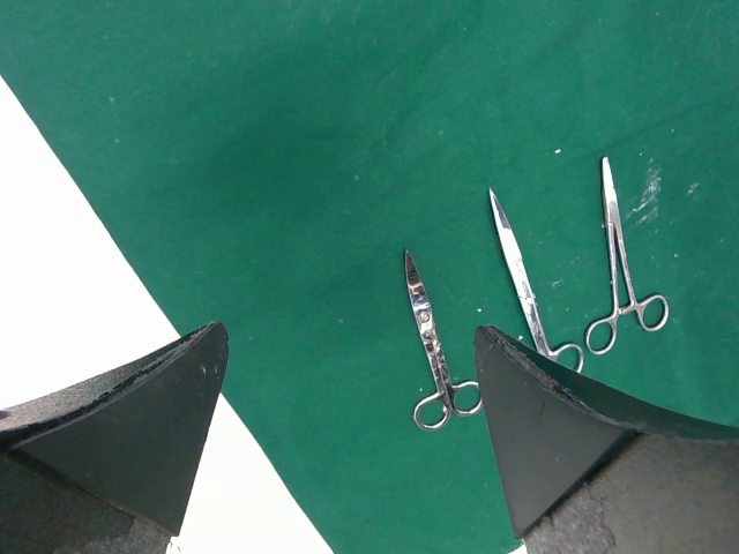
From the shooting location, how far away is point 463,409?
12.51 inches

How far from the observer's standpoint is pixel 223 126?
22.6 cm

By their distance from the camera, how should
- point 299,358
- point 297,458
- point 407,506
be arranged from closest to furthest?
point 299,358, point 297,458, point 407,506

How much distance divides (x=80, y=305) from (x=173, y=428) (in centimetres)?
17.3

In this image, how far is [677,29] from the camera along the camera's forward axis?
25.7 centimetres

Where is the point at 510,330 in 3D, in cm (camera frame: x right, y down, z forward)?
(9.6, 3.2, 30.3)

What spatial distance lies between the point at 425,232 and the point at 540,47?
0.12 m

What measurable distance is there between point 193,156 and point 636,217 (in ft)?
0.89

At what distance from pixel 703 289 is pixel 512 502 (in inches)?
11.91

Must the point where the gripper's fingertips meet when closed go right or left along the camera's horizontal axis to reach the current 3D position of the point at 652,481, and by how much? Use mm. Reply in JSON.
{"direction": "right", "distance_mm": 41}

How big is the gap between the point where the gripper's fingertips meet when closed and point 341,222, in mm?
117

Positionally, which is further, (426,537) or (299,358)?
(426,537)

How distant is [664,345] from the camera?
0.34 metres

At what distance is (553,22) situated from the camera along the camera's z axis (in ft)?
0.79

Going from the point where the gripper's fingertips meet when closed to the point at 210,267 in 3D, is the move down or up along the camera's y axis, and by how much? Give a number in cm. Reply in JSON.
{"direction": "up", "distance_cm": 2.5}

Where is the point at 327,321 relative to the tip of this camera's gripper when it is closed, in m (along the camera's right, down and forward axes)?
(-0.019, 0.006, 0.124)

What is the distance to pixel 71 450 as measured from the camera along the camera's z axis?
7.2 centimetres

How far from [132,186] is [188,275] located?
0.174 feet

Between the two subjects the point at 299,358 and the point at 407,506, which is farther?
the point at 407,506

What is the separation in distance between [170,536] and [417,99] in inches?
8.63

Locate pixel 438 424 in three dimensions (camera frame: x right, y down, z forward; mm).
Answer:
(50, 99, 316)

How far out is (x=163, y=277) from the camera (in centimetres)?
24.5

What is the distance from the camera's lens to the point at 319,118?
0.768ft

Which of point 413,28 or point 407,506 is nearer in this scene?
point 413,28

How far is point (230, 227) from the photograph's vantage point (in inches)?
9.59

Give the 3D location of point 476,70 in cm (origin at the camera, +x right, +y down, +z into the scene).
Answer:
(5.9, -11.3, 24.2)

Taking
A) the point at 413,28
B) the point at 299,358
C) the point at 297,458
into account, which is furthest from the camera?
the point at 297,458
